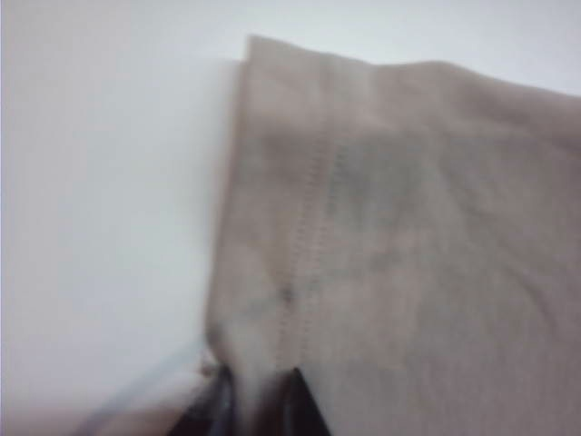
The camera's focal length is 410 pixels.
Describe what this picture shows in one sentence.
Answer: A blurry close-up shows a piece of grayish-brown fabric with a stitched hem lying on a white surface, with dark gripper tips at the bottom edge.
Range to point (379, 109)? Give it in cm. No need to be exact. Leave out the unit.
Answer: 12
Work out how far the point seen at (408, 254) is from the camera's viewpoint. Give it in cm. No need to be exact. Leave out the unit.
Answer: 12
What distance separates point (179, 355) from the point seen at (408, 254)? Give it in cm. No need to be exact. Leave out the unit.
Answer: 7
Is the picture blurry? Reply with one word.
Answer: Yes
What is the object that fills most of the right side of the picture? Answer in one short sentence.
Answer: It is a piece of grayish-brown cloth.
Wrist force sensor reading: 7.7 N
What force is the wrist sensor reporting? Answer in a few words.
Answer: 7.7 N
